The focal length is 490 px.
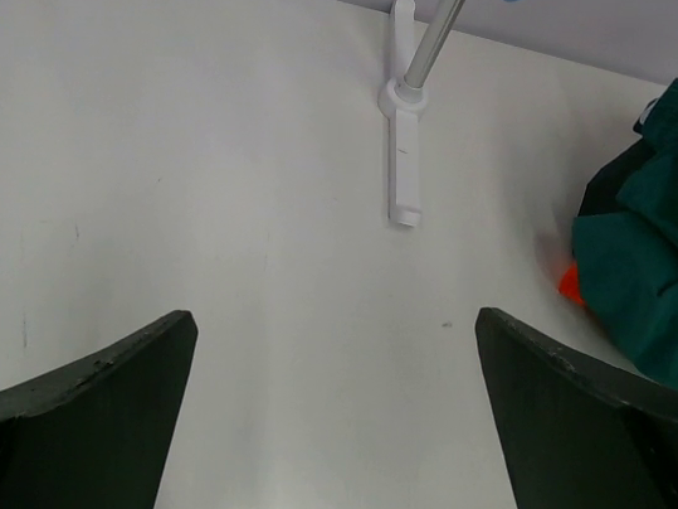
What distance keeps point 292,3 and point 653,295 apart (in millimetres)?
559

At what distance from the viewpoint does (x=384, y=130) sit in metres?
0.601

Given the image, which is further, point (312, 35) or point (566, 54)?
point (566, 54)

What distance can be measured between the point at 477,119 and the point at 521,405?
613 mm

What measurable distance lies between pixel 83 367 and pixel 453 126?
61.5 centimetres

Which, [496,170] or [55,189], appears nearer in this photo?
[55,189]

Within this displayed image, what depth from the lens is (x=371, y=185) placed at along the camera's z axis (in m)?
0.556

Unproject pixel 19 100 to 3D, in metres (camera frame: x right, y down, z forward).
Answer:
(-0.309, -0.149, 0.470)

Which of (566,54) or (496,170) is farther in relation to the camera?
(566,54)

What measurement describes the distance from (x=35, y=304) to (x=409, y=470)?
0.346 metres

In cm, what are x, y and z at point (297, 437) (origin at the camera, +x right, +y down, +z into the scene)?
(-3.6, 15.6, 41.1)

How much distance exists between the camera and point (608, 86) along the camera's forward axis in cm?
81.3

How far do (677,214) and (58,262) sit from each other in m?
0.582

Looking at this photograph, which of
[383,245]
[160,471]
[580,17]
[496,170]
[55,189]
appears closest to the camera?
[160,471]

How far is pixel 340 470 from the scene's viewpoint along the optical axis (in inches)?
16.14

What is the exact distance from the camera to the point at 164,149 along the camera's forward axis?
49.4 cm

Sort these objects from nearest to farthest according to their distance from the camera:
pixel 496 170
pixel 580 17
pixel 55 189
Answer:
pixel 55 189 → pixel 496 170 → pixel 580 17

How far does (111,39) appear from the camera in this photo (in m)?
0.537

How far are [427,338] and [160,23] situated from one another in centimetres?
46.8

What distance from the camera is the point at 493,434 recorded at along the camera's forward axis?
1.536 feet

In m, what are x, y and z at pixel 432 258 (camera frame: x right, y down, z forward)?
(0.101, 0.005, 0.538)

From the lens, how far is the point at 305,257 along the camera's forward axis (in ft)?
1.605

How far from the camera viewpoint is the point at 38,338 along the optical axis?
0.383 metres
